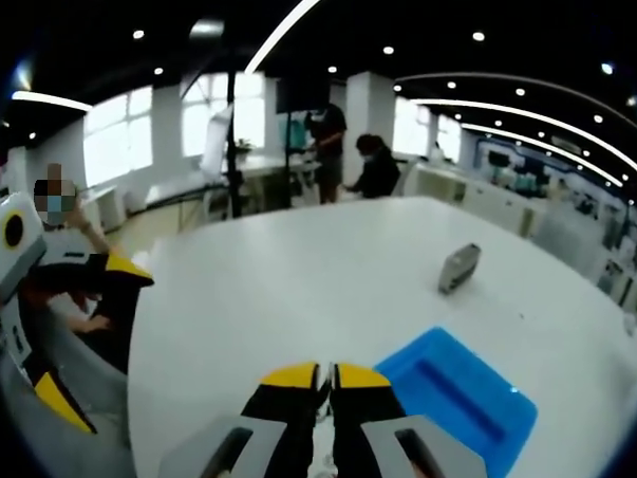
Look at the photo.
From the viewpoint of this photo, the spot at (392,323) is 0.3 m away.
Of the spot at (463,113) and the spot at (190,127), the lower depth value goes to the spot at (190,127).
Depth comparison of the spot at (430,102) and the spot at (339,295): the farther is the spot at (430,102).
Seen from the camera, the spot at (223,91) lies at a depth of 2.9 m.
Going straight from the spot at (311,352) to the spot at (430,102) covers 5.5 m.
